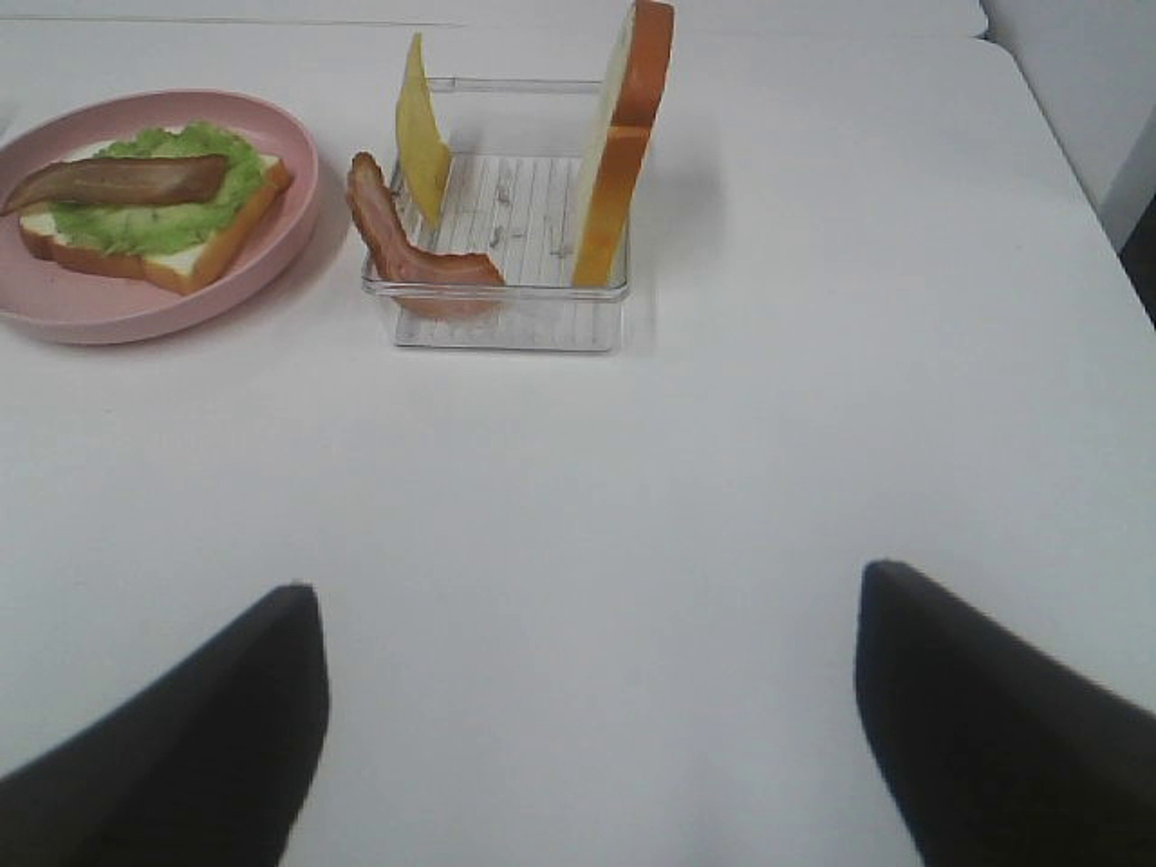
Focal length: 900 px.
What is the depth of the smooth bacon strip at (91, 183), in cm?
52.2
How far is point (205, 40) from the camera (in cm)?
66.7
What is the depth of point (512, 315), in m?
0.46
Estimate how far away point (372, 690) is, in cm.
35.4
